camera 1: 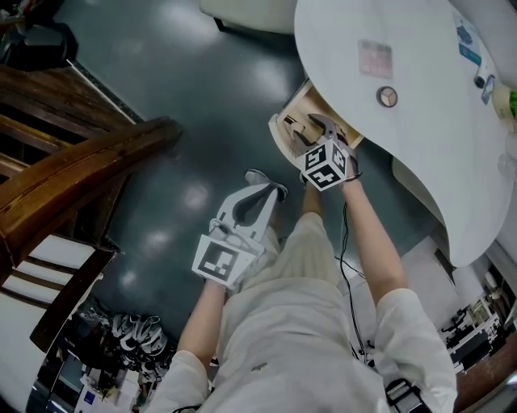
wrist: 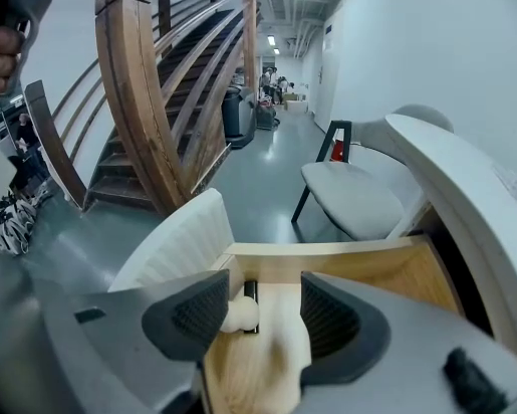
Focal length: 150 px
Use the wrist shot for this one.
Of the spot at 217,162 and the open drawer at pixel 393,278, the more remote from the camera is the spot at 217,162.
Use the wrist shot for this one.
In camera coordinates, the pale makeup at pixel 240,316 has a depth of 15.4 centimeters.
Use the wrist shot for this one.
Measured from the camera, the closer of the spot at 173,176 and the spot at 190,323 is the spot at 190,323.
